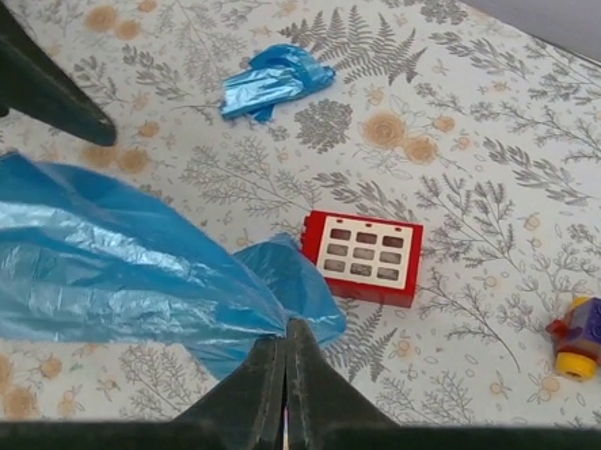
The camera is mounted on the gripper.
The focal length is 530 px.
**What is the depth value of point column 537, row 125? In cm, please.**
51.5 centimetres.

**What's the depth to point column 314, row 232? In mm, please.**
453 millimetres.

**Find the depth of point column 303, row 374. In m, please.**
0.101 metres.

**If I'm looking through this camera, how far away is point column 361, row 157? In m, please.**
0.517 metres.

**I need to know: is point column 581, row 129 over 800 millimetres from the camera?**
No.

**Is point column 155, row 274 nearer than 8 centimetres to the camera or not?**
No.

